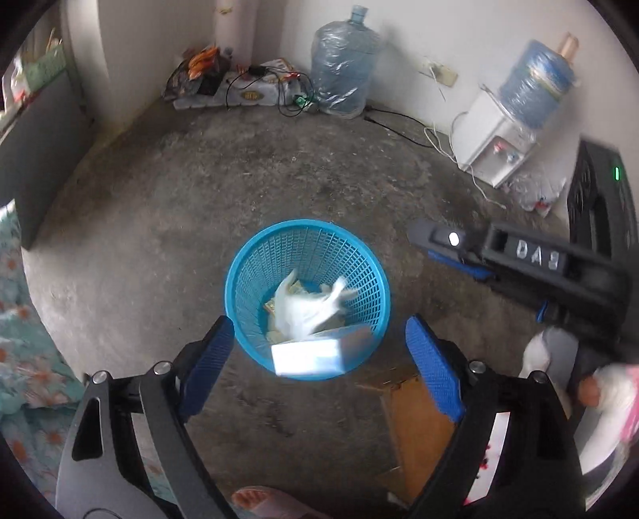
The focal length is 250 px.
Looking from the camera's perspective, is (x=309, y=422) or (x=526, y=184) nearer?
(x=309, y=422)

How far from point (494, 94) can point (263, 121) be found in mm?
1059

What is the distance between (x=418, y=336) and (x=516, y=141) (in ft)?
3.698

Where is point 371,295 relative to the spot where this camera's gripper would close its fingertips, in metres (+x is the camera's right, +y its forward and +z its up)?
(0.088, 0.291, -0.038)

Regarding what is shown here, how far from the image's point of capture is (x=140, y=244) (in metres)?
0.546

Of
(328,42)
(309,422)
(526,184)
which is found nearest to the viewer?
(309,422)

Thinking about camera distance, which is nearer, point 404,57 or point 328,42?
point 328,42

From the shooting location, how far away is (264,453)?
41.3 centimetres

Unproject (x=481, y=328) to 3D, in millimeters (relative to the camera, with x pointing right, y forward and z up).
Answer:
(520, 650, -244)

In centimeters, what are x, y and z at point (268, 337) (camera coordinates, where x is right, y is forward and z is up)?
(-11.3, 50.0, -18.1)

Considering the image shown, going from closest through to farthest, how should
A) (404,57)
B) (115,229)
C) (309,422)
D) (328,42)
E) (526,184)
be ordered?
(309,422)
(115,229)
(328,42)
(404,57)
(526,184)

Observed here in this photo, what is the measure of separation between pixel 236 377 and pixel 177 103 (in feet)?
3.343

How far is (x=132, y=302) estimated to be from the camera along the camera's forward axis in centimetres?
48.3

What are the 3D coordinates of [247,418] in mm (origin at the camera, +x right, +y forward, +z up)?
(-166, 444, -369)

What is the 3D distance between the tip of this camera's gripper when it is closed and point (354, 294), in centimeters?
34.4

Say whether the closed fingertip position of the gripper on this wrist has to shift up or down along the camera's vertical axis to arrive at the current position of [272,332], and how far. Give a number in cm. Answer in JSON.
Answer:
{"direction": "down", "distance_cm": 13.5}

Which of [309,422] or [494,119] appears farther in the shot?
[494,119]

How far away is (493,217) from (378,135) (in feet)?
2.040

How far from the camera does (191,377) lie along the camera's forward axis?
0.225ft

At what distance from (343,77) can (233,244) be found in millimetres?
758

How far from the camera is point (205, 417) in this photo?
1.381 ft

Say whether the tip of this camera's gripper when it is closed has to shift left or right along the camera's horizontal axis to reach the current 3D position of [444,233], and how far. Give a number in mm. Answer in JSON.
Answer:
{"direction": "right", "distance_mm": 75}

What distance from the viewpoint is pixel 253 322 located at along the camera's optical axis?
1.470 feet

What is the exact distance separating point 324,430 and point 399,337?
0.302m

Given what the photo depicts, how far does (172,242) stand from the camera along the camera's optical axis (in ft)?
1.873

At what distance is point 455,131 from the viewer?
3.264ft

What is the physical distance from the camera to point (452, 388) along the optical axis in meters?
0.066
